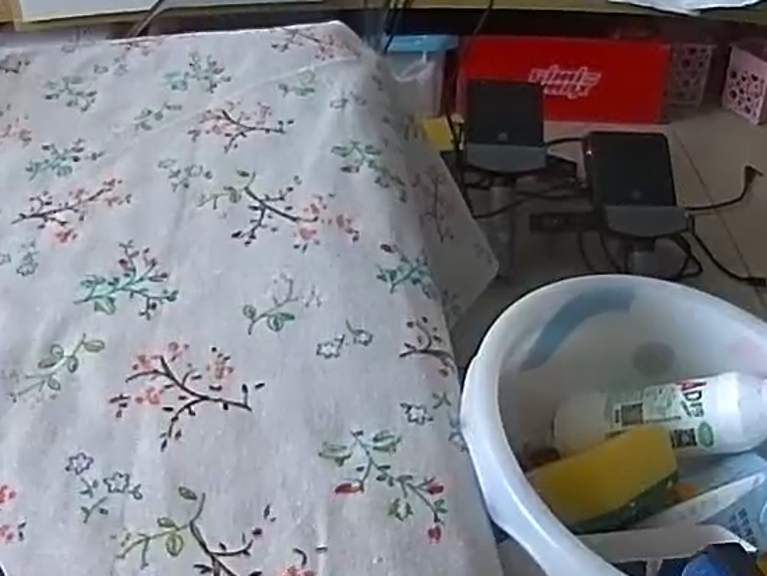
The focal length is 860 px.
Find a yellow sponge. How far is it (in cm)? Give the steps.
Location: (615, 483)
Opposite edges: (593, 446), (627, 525)
Span in the image = √((627 - 593)² + (525 - 446)²) = 86 px
Physical span ≈ 3.6 cm
Depth = focal length · physical span / span in the image = 860 · 3.6 / 86 = 36.0 cm
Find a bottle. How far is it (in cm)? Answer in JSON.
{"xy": [724, 414], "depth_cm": 35.9}
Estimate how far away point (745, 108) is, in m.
1.108
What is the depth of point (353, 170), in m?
0.439
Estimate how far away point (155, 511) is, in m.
0.285
